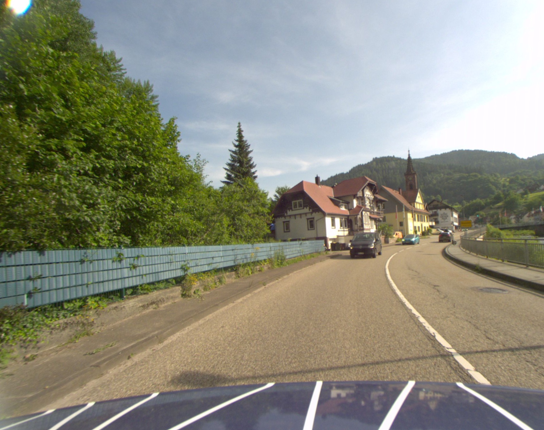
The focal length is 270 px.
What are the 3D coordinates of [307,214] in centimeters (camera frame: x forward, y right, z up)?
(3591, 497, 6)

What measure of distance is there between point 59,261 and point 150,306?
2.02m

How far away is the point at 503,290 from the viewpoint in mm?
7320

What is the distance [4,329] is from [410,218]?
69901 millimetres

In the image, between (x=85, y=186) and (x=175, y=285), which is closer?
(x=85, y=186)

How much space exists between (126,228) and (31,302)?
325 cm

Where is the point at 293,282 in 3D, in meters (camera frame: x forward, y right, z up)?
(10.34, 0.91, -2.62)

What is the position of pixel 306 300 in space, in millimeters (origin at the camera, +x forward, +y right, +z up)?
(7361, 1006, -2365)

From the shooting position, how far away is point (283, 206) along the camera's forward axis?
128 ft

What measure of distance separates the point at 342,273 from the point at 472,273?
5905 mm

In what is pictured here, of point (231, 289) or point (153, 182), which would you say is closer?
point (153, 182)

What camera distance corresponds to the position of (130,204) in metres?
6.62

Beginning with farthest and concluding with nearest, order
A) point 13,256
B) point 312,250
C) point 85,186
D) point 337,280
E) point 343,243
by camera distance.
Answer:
point 343,243, point 312,250, point 337,280, point 85,186, point 13,256

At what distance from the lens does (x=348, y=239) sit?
34.6m

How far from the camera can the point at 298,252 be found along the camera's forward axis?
60.2 feet

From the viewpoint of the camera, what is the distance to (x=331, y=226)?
115 ft

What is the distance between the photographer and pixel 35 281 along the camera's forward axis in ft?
14.6

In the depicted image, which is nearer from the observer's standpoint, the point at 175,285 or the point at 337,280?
the point at 175,285

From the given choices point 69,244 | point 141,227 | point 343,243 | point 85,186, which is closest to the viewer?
point 69,244

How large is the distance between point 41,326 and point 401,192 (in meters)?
80.4

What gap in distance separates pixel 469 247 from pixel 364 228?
65.2ft

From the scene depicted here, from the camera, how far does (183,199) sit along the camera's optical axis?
9.36m

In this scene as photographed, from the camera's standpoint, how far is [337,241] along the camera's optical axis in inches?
1407
